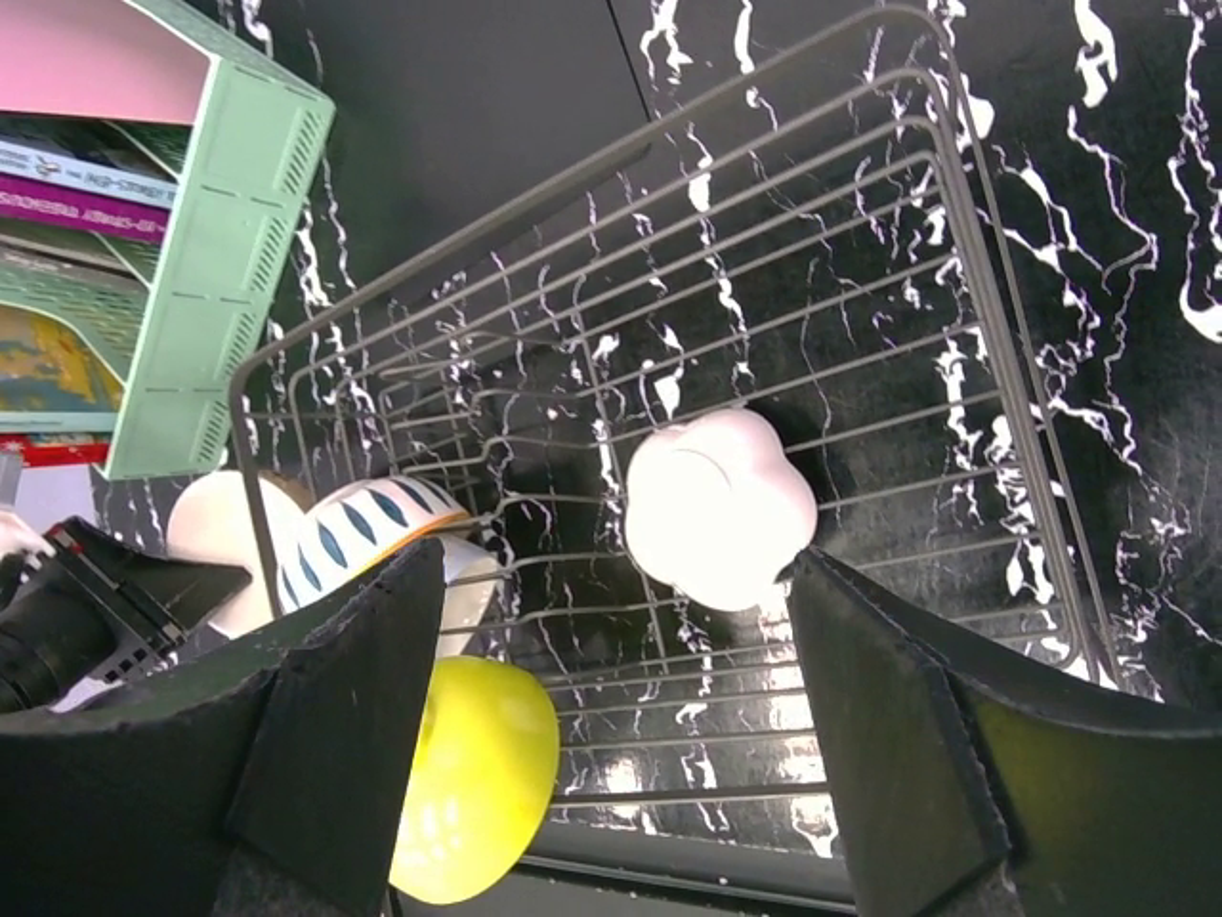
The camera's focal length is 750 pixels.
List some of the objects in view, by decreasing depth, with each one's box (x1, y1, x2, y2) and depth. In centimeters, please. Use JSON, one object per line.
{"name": "light green plastic basket", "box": [0, 0, 334, 480], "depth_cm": 51.0}
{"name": "purple book", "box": [0, 174, 170, 243], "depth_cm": 49.3}
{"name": "metal wire dish rack", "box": [231, 6, 1117, 886], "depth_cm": 36.4}
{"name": "yellow bowl", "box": [390, 657, 559, 906], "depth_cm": 31.6}

